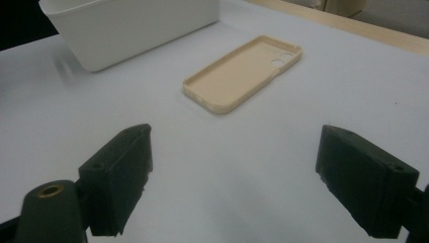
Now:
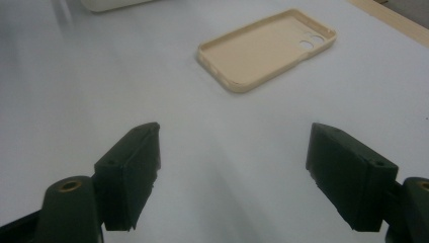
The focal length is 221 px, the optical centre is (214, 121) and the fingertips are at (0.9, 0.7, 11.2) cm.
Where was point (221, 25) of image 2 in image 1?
[201, 62]
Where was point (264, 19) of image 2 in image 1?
[237, 49]
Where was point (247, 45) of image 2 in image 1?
[225, 72]
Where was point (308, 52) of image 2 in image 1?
[278, 68]
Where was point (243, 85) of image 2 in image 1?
[225, 106]
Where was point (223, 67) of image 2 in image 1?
[205, 94]
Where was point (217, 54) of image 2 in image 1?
[200, 85]
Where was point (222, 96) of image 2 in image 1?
[208, 119]
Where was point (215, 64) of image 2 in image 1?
[198, 93]
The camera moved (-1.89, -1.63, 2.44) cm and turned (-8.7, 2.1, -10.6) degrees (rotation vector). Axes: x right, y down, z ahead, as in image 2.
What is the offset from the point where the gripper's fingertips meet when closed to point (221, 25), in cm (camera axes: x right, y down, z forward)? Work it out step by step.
Same point in image 1: (201, 62)
Lens distortion: small
Corrected for the turn = (201, 62) rotated by (8.7, -2.1, 10.6) degrees = (207, 22)
Parallax in x = 207 − 221 = -14 px
Pixels from centre = 207 − 214 = -7 px
Depth = (focal length × move right − pixels from centre × move ahead) ÷ parallax = (221 × (-1.89) − (-7) × 2.44) ÷ (-14) = (-417.69 − (-17.08)) ÷ (-14) = -400.61 ÷ (-14) = 28.6 cm
Right of the camera = (x − centre x) × depth ÷ focal length = (221 − 214) × 28.6 ÷ 221 = 0.9 cm
Down from the camera = (y − centre y) × depth ÷ focal length = (25 − 121) × 28.6 ÷ 221 = -12.4 cm
Offset = (right, down, depth) − fingertips = (0.9, -12.4, 28.6) − (0.9, 0.7, 11.2) = (0.0, -13.1, 17.4) cm
If I closed now, would that point be between the fingertips? no
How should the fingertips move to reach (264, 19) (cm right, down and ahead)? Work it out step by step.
Same point in image 1: (237, 49)
Lens distortion: small
Corrected for the turn = (237, 49) rotated by (8.7, -2.1, 10.6) degrees = (247, 15)
Parallax in x = 247 − 264 = -17 px
Pixels from centre = 247 − 214 = 33 px
Depth = (focal length × move right − pixels from centre × move ahead) ÷ parallax = (221 × (-1.89) − 33 × 2.44) ÷ (-17) = (-417.69 − 80.52) ÷ (-17) = -498.21 ÷ (-17) = 29.3 cm
Right of the camera ≈ 6.8 cm
Down from the camera ≈ -13.6 cm
Offset = (right, down, depth) − fingertips = (6.8, -13.6, 29.3) − (0.9, 0.7, 11.2) = (5.9, -14.3, 18.1) cm
If I closed now, would that point be between the fingertips? no
